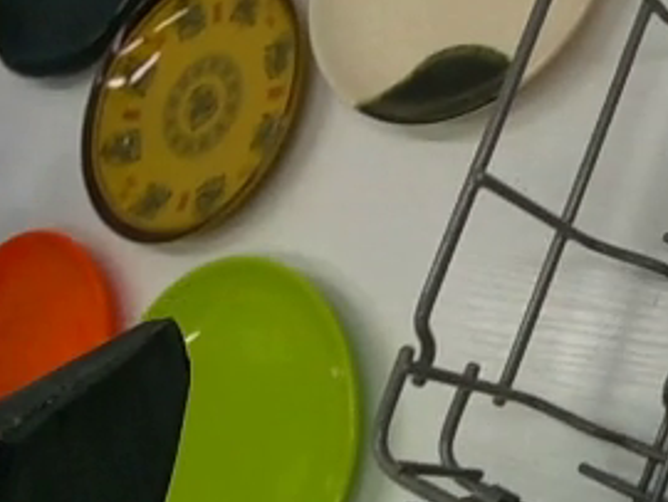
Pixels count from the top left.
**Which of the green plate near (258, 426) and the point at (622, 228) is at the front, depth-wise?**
The point at (622, 228).

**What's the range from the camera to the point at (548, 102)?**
370 mm.

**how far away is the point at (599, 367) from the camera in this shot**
332 mm.

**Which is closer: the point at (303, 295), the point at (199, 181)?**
The point at (303, 295).

